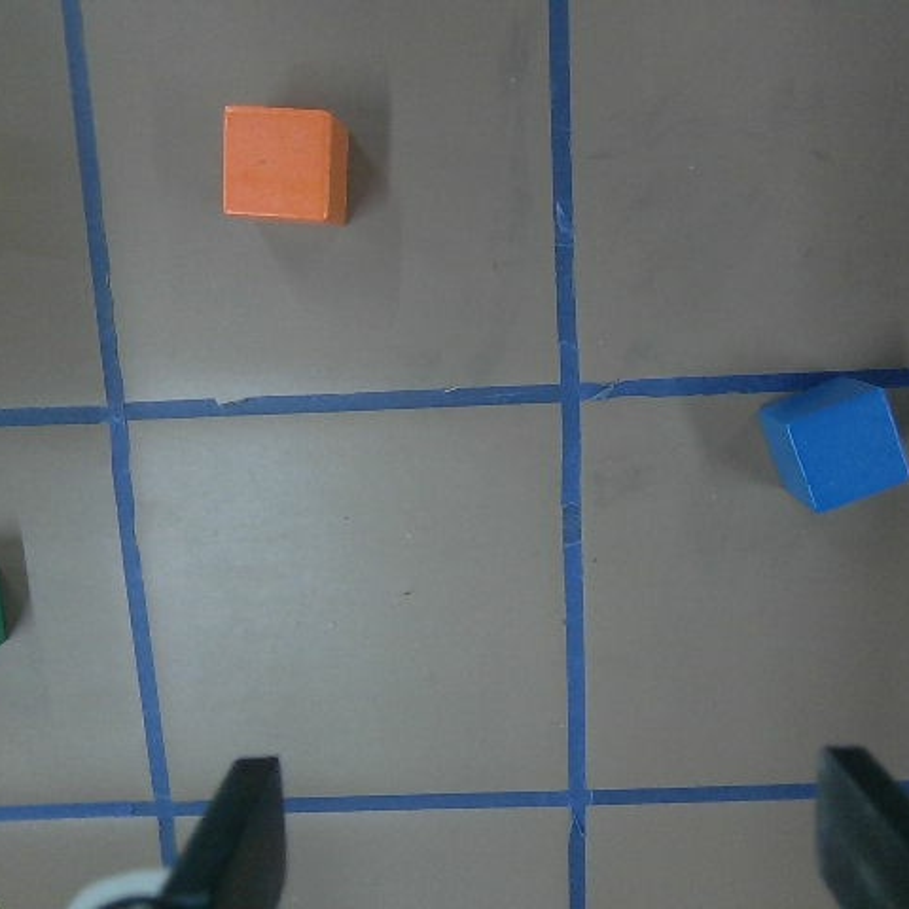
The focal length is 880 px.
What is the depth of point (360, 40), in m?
0.44
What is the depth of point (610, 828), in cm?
51.6
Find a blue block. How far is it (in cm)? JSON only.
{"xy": [830, 434], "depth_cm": 41.7}
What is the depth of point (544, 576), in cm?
48.7
